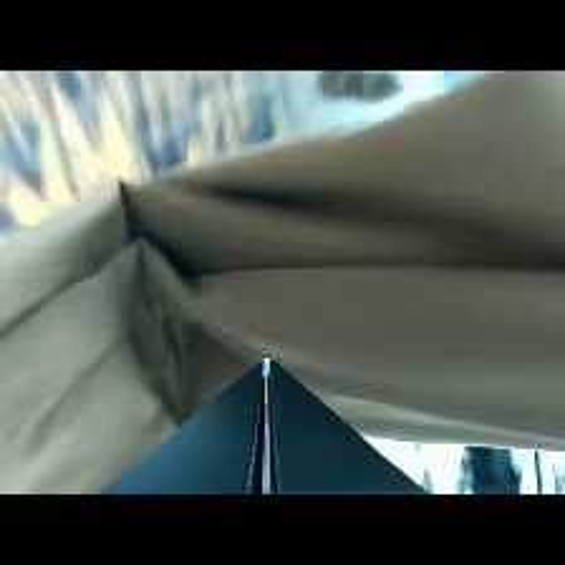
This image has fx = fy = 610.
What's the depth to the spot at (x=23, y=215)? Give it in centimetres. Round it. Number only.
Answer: 30
